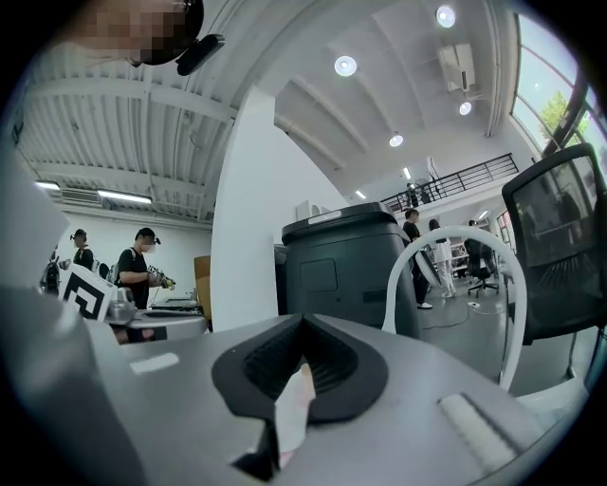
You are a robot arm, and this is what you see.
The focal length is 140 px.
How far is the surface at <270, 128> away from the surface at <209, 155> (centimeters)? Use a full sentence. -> The 3D distance between the surface at <270, 128> and the surface at <209, 155> comes to 154.2 centimeters.
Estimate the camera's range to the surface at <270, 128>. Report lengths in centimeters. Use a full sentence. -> In this image, the depth of the surface at <270, 128> is roughly 82.3 centimeters.
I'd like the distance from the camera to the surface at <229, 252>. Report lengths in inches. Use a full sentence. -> The surface at <229, 252> lies at roughly 19.5 inches from the camera.
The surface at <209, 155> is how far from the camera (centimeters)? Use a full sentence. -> The z-distance from the camera to the surface at <209, 155> is 169.6 centimeters.
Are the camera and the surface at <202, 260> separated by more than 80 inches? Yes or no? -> No.
